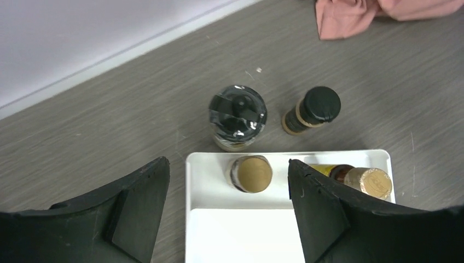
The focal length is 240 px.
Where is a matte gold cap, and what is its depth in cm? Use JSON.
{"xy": [255, 170], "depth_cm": 19.2}
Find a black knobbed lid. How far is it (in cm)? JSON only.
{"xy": [237, 106], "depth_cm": 24.3}
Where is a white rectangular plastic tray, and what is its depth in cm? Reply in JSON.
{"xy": [242, 228], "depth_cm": 32.7}
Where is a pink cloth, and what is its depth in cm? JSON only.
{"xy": [345, 16], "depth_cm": 36.8}
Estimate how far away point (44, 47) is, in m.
0.304
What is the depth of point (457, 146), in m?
0.360
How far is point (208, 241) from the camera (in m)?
0.322
